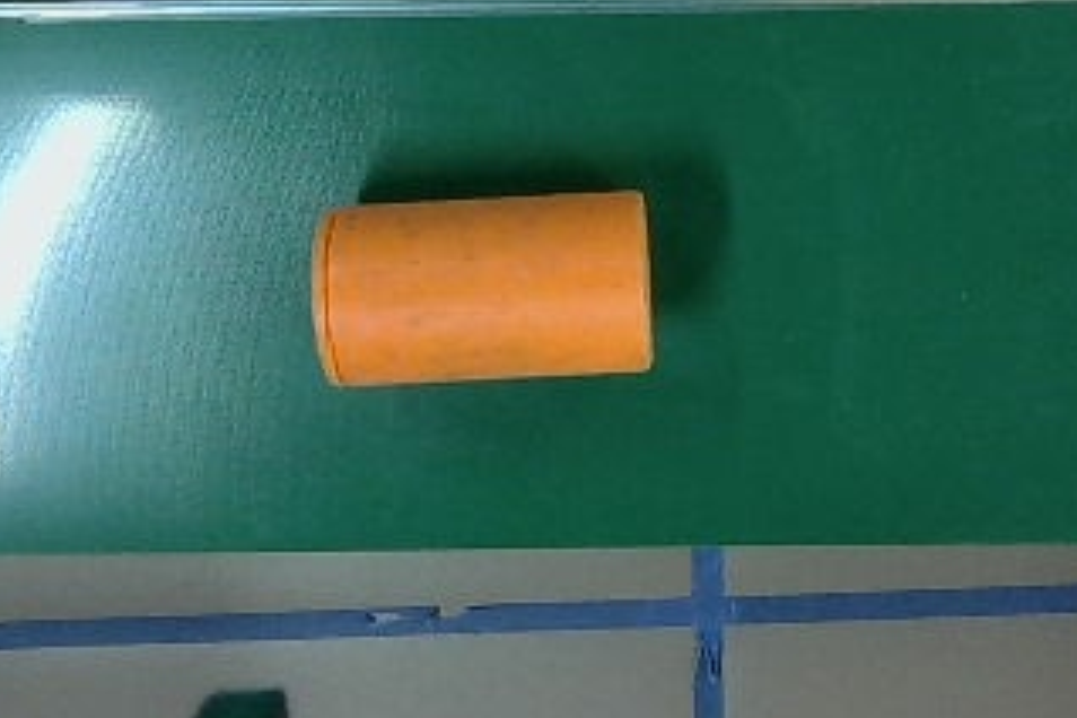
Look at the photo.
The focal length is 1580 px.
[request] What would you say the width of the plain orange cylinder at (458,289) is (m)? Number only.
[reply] 0.044
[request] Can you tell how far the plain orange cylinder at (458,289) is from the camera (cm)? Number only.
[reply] 38.6
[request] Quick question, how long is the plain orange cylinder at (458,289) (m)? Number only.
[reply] 0.082
